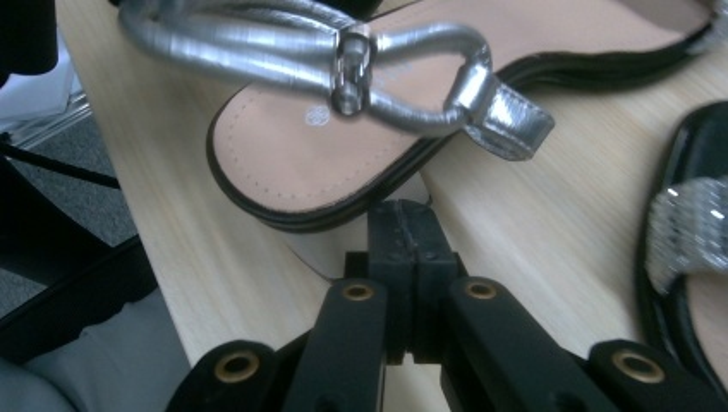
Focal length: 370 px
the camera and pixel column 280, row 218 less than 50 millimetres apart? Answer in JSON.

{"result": false}

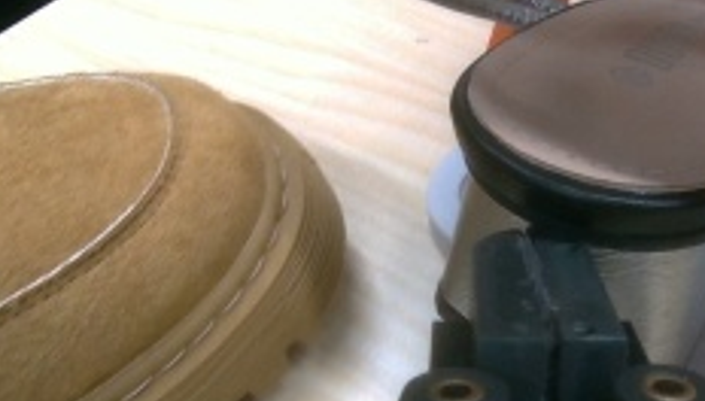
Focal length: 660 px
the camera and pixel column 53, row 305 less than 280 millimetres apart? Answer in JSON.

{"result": true}

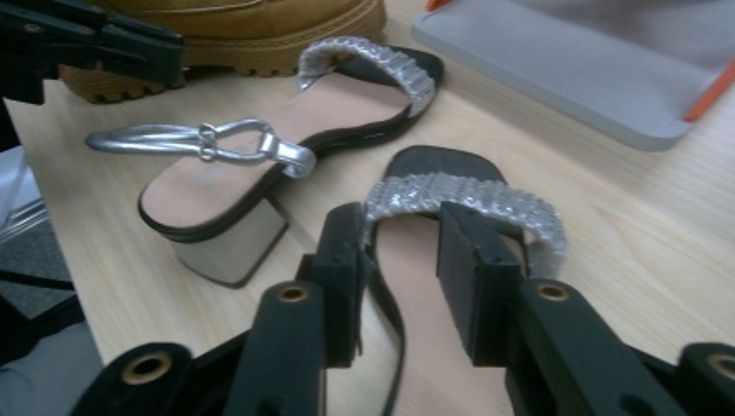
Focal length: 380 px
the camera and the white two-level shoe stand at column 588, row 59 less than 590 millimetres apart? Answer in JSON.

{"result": true}

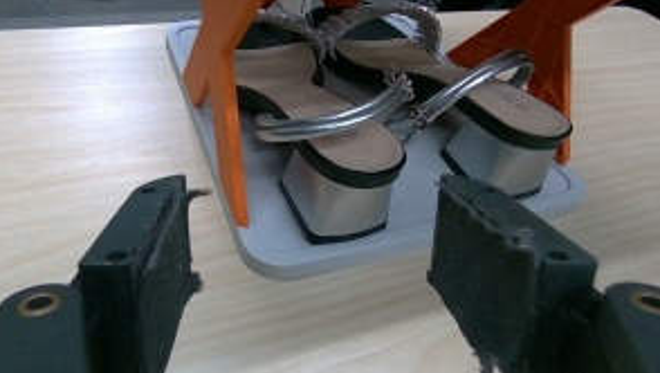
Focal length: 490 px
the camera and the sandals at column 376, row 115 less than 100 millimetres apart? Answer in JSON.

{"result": false}

